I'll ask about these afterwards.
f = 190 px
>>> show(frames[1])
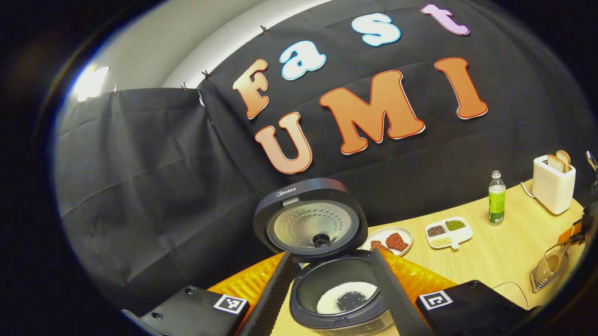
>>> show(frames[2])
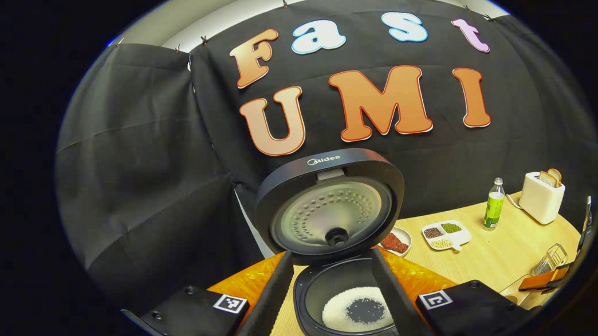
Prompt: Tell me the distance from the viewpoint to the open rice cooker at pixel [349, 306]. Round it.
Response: 11 inches

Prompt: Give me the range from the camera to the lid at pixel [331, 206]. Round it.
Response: 10 inches

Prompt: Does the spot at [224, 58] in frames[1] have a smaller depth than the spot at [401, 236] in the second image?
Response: no

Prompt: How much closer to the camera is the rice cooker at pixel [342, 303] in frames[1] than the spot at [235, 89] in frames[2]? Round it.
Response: 20 inches

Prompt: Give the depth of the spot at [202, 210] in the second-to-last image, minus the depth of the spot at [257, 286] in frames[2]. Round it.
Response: 28 inches

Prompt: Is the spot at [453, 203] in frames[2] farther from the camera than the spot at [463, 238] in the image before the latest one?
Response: yes

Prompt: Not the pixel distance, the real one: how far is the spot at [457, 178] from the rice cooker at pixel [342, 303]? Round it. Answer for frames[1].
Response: 25 inches

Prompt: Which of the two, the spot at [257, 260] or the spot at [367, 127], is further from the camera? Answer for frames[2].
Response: the spot at [257, 260]

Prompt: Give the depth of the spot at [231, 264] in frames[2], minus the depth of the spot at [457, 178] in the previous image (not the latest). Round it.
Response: 13 inches

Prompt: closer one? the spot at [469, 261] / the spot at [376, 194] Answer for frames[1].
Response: the spot at [469, 261]

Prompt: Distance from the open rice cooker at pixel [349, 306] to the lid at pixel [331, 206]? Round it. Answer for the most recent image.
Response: 11 inches

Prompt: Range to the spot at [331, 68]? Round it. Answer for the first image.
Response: 26 inches

